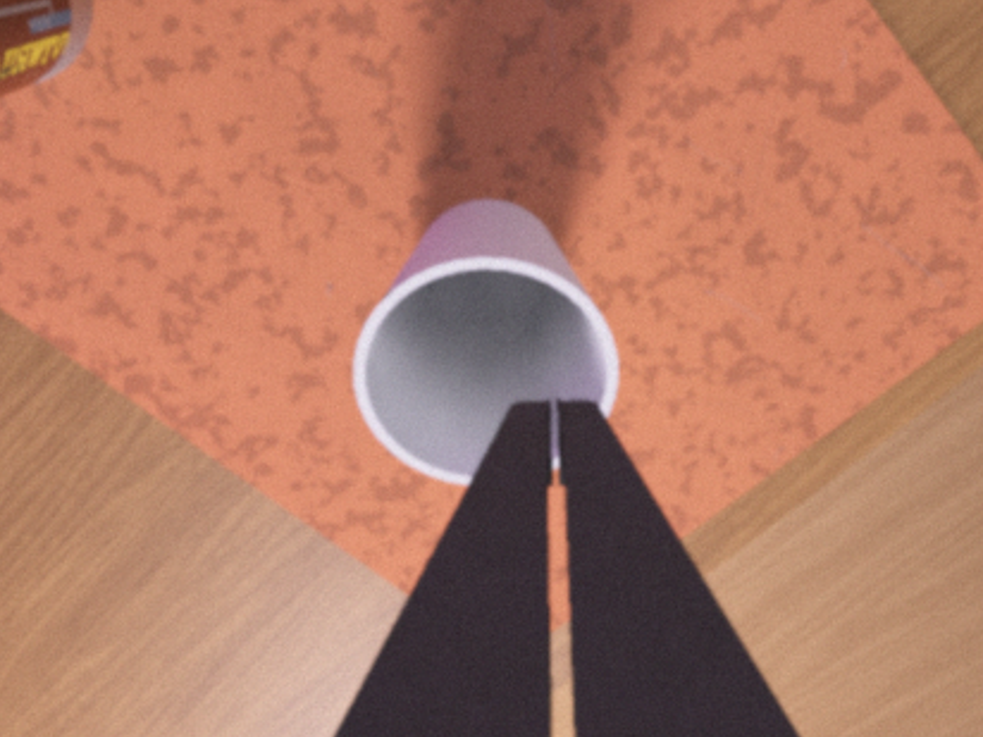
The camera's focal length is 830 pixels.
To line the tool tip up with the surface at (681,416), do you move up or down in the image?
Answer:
Down, toward the surface at (681,416).
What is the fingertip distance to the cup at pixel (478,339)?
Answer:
The gap is 16.5 centimetres.
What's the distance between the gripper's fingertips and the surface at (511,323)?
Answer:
17.1 centimetres from the fingertips.
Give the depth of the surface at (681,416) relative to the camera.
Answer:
It's roughly 33.3 centimetres from the lens.
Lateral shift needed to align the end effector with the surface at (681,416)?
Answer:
I'd say 5.5 centimetres right.
